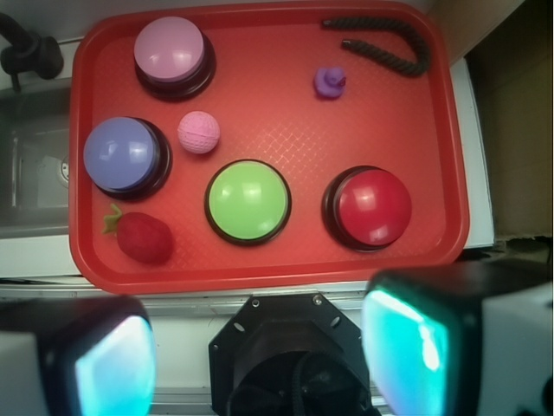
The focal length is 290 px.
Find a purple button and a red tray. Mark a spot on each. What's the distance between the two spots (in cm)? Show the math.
Purple button: pixel (125, 154), depth ≈ 27.9 cm
Red tray: pixel (286, 131), depth ≈ 30.5 cm
Difference across the image ≈ 16.3 cm
Depth difference = 30.5 - 27.9 = 2.6 cm
Distance = √(difference across the image² + depth difference²) = √(16.3² + 2.6²) = 16.5 cm
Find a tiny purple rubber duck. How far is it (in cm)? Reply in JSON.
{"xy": [330, 82], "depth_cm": 29.0}
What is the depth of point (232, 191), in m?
0.271
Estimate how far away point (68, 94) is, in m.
0.320
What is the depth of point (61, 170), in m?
0.317
